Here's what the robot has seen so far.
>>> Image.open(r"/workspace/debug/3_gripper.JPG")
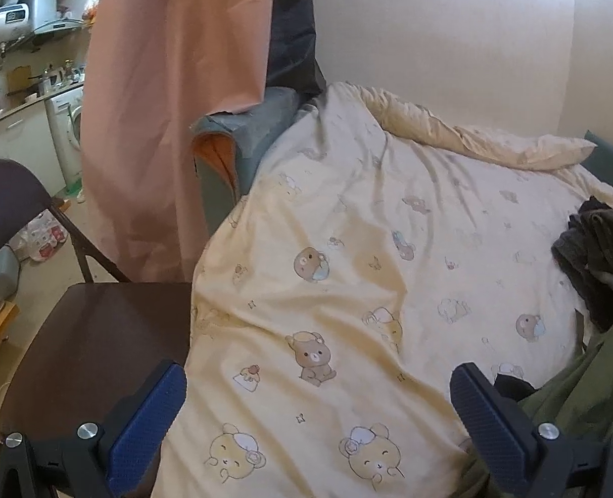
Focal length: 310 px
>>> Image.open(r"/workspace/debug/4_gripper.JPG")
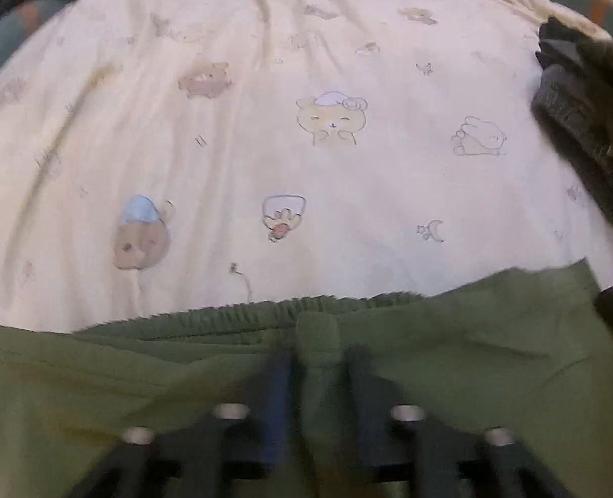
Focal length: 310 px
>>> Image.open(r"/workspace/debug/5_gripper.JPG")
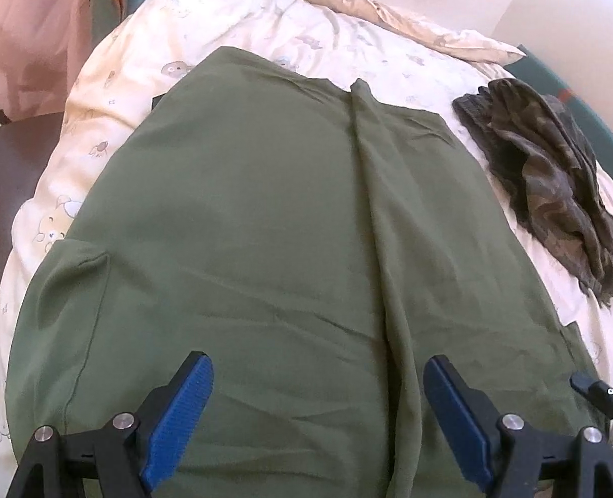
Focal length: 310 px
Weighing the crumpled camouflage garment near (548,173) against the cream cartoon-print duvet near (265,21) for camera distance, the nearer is the crumpled camouflage garment.
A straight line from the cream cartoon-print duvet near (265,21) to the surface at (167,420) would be 69.4 cm long.
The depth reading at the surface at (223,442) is 12.1 cm.
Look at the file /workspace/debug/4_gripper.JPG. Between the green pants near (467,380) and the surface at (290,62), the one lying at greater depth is the surface at (290,62).
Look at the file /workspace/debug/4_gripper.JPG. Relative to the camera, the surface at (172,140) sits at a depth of 21.2 cm.
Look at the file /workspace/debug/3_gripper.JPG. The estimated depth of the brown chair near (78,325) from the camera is 42.9 cm.
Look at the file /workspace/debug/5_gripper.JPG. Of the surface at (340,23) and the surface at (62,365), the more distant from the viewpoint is the surface at (340,23).
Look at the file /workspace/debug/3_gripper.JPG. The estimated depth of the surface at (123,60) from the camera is 46.7 cm.
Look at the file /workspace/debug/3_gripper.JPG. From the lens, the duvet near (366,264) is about 44.7 cm away.
